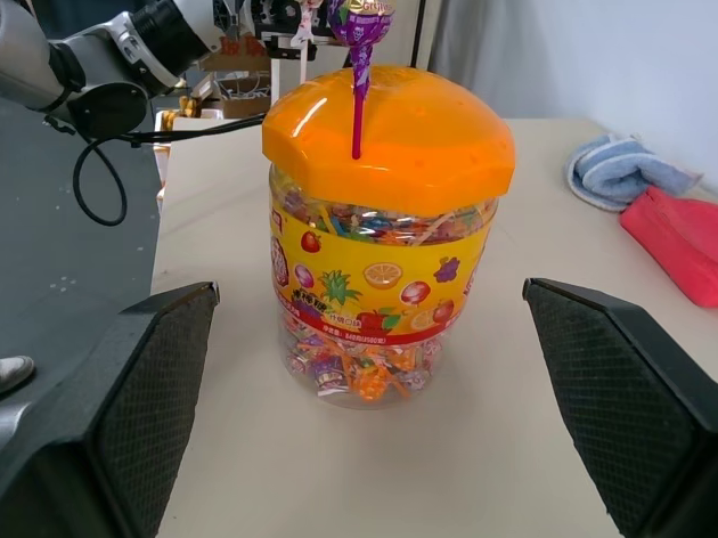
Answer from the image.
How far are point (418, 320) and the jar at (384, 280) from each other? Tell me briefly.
Approximately 1.6 in.
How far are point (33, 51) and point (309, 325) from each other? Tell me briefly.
Approximately 9.9 in.
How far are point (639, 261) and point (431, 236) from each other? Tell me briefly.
Approximately 15.9 in.
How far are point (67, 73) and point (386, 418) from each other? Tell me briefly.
Approximately 13.3 in.
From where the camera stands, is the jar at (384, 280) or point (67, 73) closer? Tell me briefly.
Going with the jar at (384, 280).
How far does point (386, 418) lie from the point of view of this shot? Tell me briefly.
Looks like 13.0 in.
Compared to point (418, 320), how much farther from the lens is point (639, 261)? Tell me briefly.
The gap is 9.6 in.
